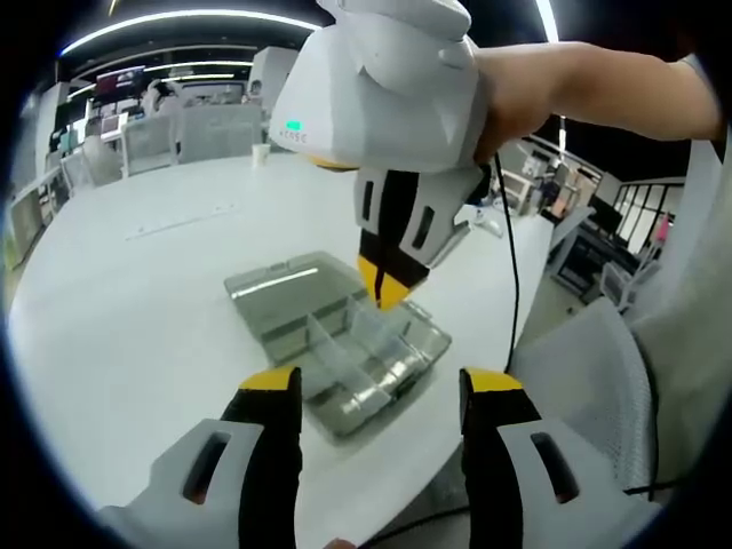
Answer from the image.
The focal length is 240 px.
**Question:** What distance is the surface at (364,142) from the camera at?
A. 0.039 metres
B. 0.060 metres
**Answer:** B

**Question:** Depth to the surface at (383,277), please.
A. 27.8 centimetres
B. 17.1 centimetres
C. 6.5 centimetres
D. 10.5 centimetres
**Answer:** B

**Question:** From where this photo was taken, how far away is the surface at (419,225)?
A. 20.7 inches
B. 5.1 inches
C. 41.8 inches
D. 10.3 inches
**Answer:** B

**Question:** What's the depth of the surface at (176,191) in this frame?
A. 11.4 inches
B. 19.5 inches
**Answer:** B

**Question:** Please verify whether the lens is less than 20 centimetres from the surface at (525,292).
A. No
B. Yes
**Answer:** A

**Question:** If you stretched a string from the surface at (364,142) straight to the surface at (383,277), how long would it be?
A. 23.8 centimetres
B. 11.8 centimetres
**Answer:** B

